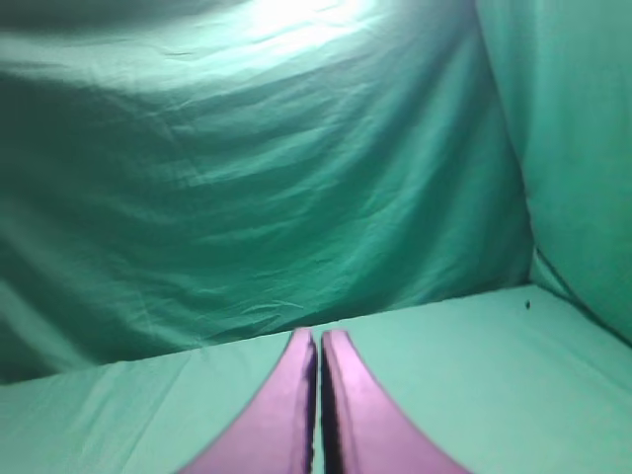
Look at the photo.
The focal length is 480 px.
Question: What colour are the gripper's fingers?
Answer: The gripper's fingers are purple.

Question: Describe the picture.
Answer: Two purple gripper fingers reach over an empty, pale green surface, with green cloth hanging behind it and to the right.

Question: Along the viewing direction, how far away is the point at column 517, row 412 in centimetres? Digits only.
Answer: 45.7

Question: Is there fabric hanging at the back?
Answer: Yes, there is.

Question: Which one is more in the foreground, the cloth side wall at column 583, row 149 or the point at column 503, row 38?
Answer: cloth side wall at column 583, row 149

Question: What's the length of the vector from the cloth side wall at column 583, row 149 to the point at column 517, row 412 in centimetres? Digits only.
Answer: 27.6

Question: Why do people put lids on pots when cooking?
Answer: A lid traps heat and steam, so the food heats up faster.

